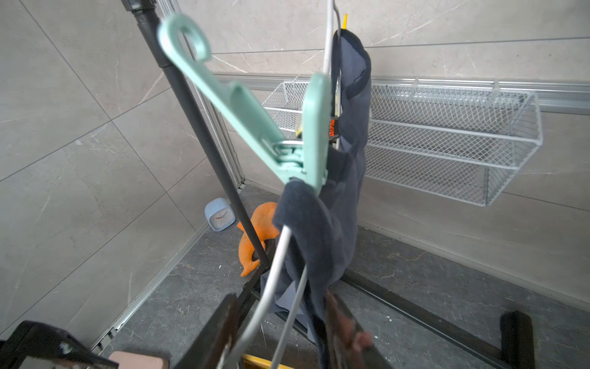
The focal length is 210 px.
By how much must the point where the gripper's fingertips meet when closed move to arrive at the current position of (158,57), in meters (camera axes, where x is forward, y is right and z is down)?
(0.156, -0.153, -0.196)

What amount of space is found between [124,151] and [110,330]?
19.68 inches

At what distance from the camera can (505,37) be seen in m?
0.291

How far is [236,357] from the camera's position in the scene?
6.9cm

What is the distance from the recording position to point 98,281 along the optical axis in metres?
0.595

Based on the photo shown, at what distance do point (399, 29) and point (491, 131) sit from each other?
8.78 inches

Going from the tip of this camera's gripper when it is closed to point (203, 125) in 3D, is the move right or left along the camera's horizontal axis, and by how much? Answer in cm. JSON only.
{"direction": "left", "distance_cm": 12.7}

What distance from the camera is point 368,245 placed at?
0.623 m

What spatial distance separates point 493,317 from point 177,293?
816 mm

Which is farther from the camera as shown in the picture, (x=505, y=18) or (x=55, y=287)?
(x=55, y=287)

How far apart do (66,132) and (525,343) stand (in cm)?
104.3

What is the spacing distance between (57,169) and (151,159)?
199 mm

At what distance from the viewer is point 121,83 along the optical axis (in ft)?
1.721

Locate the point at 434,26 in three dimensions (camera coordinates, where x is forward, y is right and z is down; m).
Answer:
(0.320, 0.233, -0.229)

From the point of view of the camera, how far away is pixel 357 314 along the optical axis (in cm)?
51.2

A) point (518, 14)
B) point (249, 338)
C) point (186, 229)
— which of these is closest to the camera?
point (249, 338)

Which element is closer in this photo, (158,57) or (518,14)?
(158,57)

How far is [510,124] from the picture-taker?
1.065 feet

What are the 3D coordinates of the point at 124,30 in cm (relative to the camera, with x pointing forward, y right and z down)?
(50.5, -39.1, -35.2)

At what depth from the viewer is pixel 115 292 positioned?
643 mm

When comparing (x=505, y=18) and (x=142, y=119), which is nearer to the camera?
(x=505, y=18)

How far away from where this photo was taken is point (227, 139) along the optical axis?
0.823m

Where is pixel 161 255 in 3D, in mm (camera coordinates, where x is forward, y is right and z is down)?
(740, -439, 234)

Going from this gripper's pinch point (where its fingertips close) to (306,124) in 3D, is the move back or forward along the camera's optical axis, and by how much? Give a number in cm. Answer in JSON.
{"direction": "back", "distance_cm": 2.4}

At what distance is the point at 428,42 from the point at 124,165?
74.1cm

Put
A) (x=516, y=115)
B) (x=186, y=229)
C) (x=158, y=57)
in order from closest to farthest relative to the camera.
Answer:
1. (x=158, y=57)
2. (x=516, y=115)
3. (x=186, y=229)

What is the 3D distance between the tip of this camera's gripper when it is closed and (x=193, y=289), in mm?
655
